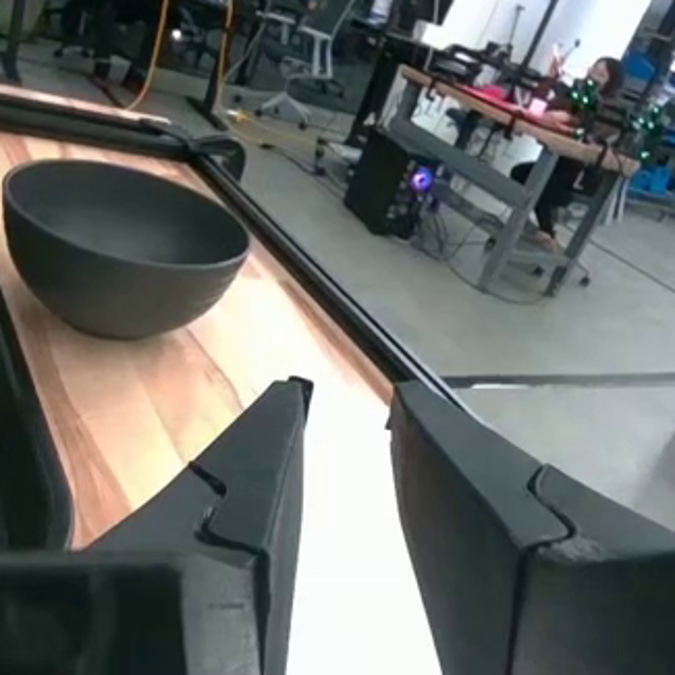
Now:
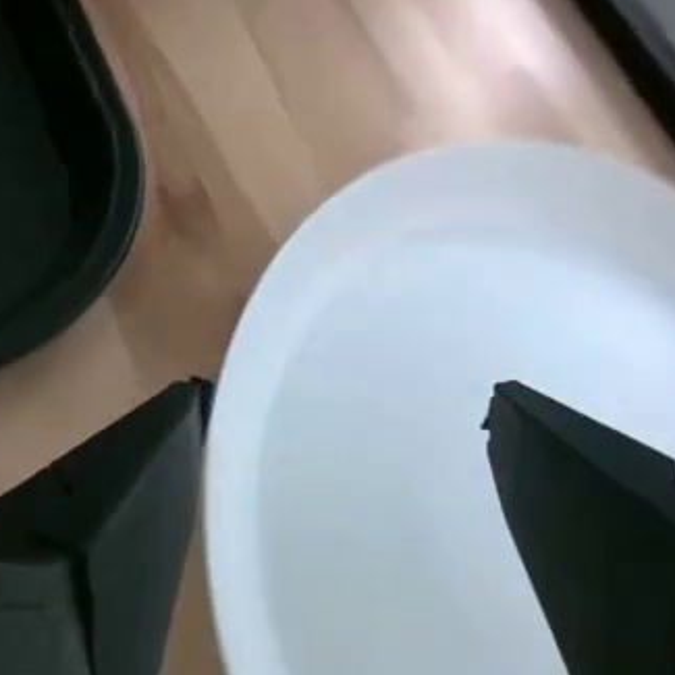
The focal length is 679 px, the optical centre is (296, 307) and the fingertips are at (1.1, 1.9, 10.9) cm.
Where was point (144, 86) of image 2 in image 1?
[81, 471]
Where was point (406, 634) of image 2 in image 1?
out of view
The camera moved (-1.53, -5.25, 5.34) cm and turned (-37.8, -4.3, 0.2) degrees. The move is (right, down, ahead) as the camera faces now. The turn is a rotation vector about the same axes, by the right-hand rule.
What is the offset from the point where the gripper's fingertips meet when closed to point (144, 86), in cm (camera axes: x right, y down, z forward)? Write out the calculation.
Match in image 1: (81, 471)
Lens distortion: small
Corrected for the turn = (81, 471) rotated by (37.8, 4.3, -0.2) degrees = (125, 4)
Parallax in y = 4 - 86 = -82 px
Pixels from centre = 4 - 307 = -303 px
Depth = (focal length · move down - pixels from centre · move ahead) / parallax = (679 · (-5.25) - (-303) · 5.34) / (-82) = (-3564.75 - (-1618.02)) / (-82) = -1946.73 / (-82) = 23.7 cm
Right of the camera = (x - centre x) · depth / focal length = (144 - 296) · 23.7 / 679 = -5.3 cm
Down from the camera = (y - centre y) · depth / focal length = (86 - 307) · 23.7 / 679 = -7.7 cm
Offset = (right, down, depth) - fingertips = (-5.3, -7.7, 23.7) - (1.1, 1.9, 10.9) = (-6.4, -9.6, 12.8) cm
Would closing now pinch that exact spot? no
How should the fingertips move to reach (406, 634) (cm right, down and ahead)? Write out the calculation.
Match in image 1: out of view, so can't triangulate
Depth ≈ 18.5 cm
Right of the camera = (x - centre x) · depth / focal length = (406 - 296) · 18.5 / 679 = 3.0 cm
Down from the camera = (y - centre y) · depth / focal length = (634 - 307) · 18.5 / 679 = 8.9 cm
Offset = (right, down, depth) - fingertips = (3.0, 8.9, 18.5) - (1.1, 1.9, 10.9) = (1.9, 7.0, 7.6) cm
Would closing now pinch that exact spot? no
